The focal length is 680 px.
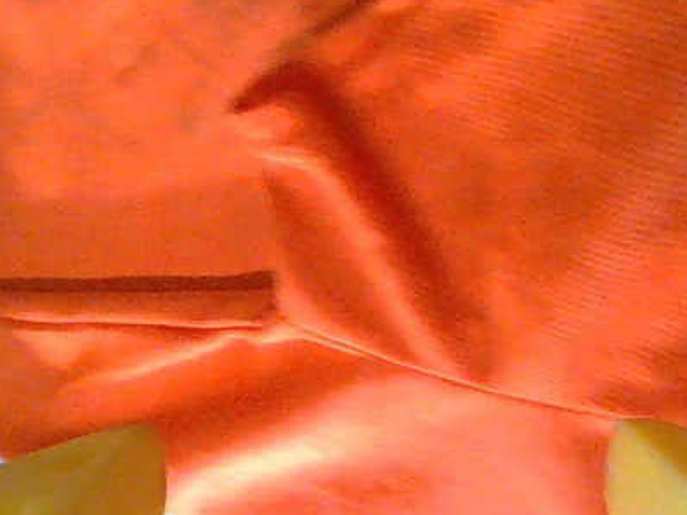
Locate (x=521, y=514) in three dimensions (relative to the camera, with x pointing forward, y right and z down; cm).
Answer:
(17.6, 4.5, 6.5)

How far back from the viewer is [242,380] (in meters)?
0.22

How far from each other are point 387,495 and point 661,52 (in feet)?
0.48

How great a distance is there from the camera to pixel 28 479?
0.258ft

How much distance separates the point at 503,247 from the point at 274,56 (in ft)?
0.24

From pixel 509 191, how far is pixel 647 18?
44 millimetres

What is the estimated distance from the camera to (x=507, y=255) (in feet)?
0.48

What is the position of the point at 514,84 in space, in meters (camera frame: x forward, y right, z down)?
(0.132, 0.034, -0.035)

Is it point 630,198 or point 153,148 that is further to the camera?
point 153,148

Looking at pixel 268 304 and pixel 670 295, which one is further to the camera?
pixel 268 304

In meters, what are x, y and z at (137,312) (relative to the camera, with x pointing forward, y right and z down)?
(0.246, -0.073, 0.019)

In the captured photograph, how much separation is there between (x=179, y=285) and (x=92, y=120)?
0.06 m

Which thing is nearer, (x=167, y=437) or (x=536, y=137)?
(x=536, y=137)

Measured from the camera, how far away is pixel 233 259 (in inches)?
8.26

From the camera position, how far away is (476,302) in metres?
0.16

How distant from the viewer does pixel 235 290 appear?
21.4 centimetres

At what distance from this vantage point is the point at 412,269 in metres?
0.16

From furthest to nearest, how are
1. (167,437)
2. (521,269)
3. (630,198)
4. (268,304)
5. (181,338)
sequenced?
(167,437) > (181,338) > (268,304) > (521,269) > (630,198)

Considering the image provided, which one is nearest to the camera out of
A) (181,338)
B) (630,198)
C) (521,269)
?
(630,198)

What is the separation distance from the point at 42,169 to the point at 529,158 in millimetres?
199

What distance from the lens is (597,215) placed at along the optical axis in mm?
131

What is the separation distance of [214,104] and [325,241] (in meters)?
0.05

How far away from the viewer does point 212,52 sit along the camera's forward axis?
0.18 m
